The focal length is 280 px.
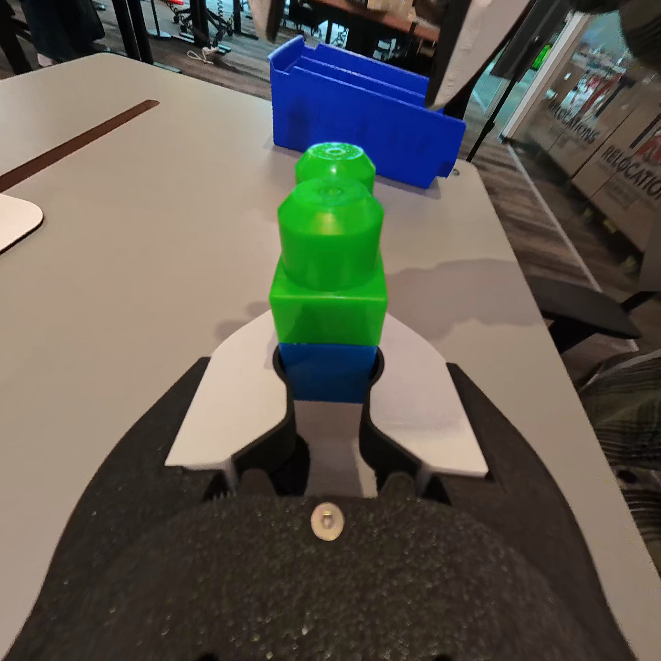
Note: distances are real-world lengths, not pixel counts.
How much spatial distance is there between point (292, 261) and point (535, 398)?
0.926 feet

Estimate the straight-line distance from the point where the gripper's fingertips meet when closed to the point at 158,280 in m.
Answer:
0.184

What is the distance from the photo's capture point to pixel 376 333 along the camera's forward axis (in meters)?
0.082

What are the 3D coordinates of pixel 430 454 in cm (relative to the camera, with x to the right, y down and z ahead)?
(2.3, 2.9, 6.5)

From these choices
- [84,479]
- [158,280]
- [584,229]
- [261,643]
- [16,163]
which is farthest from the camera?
[584,229]

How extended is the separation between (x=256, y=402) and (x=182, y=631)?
4.4 centimetres

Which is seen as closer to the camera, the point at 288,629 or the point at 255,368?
the point at 288,629

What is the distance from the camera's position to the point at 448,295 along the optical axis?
31.6cm

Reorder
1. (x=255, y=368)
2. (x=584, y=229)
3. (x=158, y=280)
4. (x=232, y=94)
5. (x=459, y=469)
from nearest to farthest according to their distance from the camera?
(x=459, y=469) < (x=255, y=368) < (x=158, y=280) < (x=232, y=94) < (x=584, y=229)

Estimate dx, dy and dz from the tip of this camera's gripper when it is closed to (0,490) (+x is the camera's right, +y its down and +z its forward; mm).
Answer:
(-171, 93, 1)

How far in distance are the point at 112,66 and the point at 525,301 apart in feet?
2.543

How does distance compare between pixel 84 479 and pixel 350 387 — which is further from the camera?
pixel 84 479

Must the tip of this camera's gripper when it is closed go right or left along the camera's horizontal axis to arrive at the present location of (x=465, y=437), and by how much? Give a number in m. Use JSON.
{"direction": "right", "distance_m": 0.034}

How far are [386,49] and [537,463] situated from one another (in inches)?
109.13

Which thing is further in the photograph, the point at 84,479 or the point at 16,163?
the point at 16,163

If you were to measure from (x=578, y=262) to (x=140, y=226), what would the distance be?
2679 mm

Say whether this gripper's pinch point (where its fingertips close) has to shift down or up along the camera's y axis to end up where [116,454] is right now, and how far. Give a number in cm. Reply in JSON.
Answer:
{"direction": "down", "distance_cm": 3.8}

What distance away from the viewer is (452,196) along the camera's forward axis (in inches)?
18.66

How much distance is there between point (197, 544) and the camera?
46 millimetres

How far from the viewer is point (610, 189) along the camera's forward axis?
86.31 inches

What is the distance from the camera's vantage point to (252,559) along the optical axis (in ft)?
0.146

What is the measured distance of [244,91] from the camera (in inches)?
102.13

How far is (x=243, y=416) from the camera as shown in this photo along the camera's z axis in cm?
7.2

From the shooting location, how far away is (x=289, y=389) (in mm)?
81

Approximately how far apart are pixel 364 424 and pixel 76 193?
1.254ft

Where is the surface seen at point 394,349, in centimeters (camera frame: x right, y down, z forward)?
(2.3, 0.7, 9.8)

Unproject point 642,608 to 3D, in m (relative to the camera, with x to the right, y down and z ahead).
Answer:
(0.195, 0.174, 0.174)
